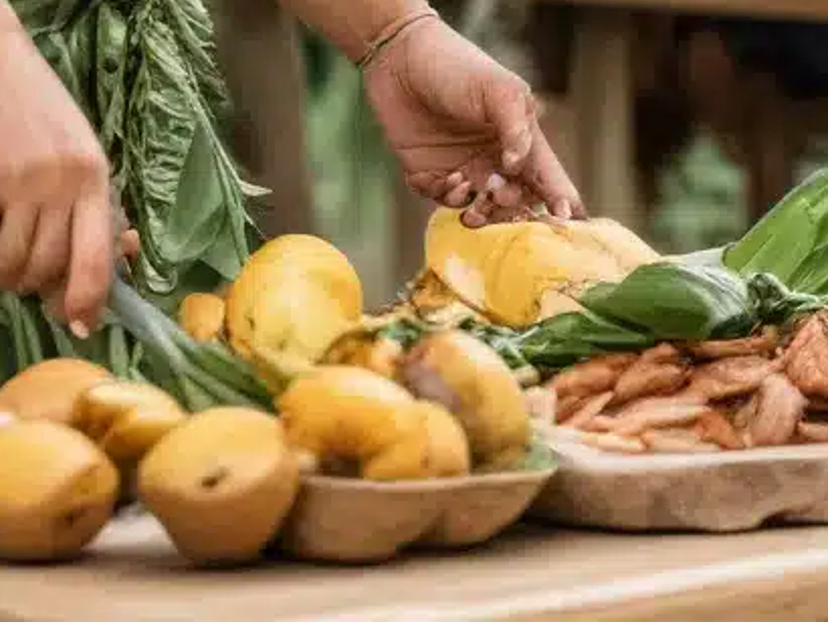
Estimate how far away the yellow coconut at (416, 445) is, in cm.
318.3
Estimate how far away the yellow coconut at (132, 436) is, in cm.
320.0
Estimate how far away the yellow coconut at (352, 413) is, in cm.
318.3
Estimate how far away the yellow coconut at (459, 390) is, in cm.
326.6
